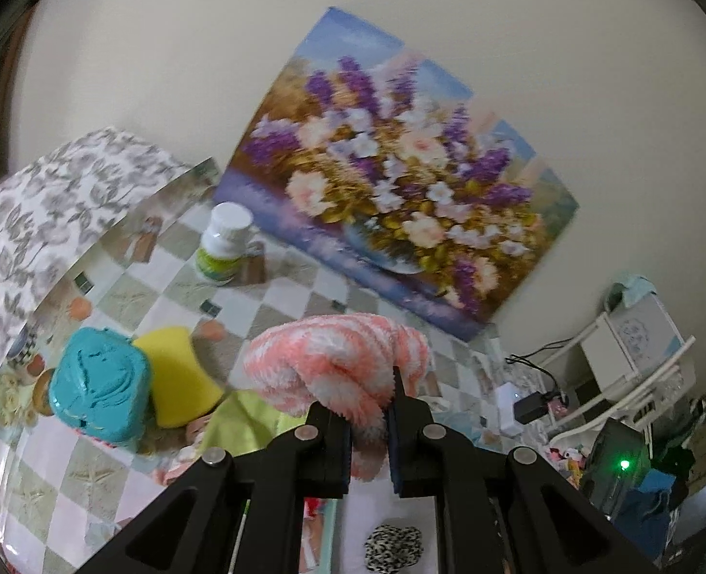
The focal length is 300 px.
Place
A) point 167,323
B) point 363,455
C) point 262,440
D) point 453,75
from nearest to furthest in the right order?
point 363,455 → point 262,440 → point 167,323 → point 453,75

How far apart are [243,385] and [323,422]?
263mm

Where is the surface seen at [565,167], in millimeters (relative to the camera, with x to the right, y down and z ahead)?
(411, -240, 435)

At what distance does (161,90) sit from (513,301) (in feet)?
3.110

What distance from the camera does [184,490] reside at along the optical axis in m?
0.049

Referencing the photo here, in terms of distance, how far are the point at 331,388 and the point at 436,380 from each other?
440 millimetres

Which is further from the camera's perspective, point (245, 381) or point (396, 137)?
point (396, 137)

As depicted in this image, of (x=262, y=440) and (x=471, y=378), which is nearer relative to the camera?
(x=262, y=440)

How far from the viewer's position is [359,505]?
269 mm

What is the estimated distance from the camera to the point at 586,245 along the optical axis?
0.528 metres

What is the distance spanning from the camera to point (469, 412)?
470mm

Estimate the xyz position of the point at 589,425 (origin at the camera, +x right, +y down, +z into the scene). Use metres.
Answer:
(0.558, 0.323, 0.479)

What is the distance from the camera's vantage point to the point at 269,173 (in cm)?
45.8

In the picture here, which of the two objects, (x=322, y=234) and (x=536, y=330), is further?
(x=536, y=330)

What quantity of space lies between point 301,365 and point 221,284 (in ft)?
1.076

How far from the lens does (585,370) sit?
80.9 centimetres

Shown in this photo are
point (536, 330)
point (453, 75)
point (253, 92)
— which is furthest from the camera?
point (536, 330)

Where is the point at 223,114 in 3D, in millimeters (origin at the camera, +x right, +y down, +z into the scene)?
(-251, -332, 462)

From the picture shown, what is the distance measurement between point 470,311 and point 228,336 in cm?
46.9

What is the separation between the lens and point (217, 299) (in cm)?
36.3

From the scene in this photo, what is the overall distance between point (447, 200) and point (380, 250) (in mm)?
149

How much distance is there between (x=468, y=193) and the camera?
0.474 m

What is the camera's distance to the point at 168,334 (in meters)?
0.264
